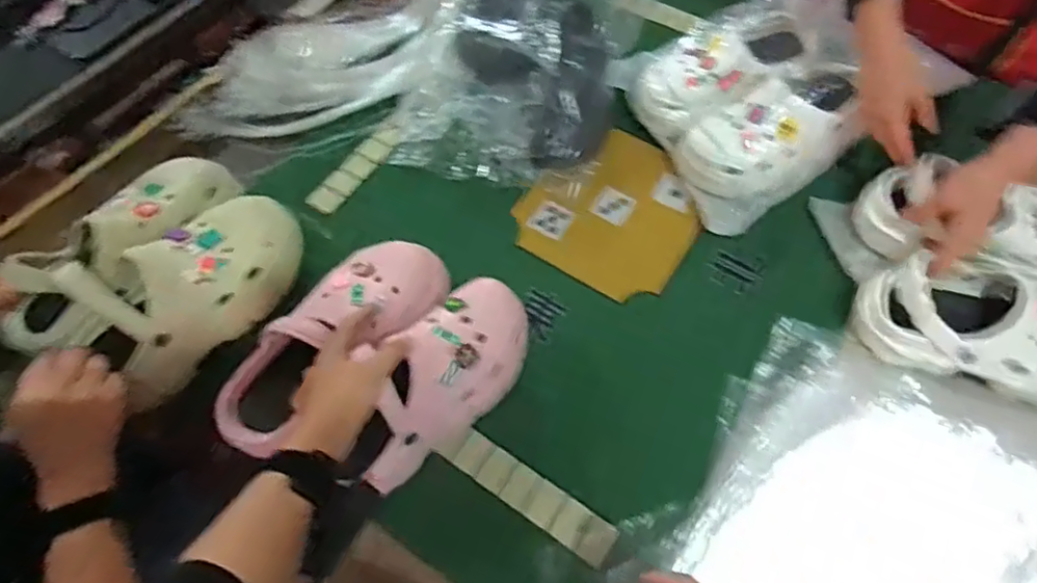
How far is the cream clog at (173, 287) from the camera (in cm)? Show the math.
Edges: (114, 328), (296, 218)
Actual size: about 23.0 cm
Size in the image = sqrt((296 - 114)^2 + (328 - 218)^2) = 213 px
Focal length: about 640 px
Distance from the camera = focal length * actual size / size in the image = 640 * 23.0 / 213 = 69.1 cm
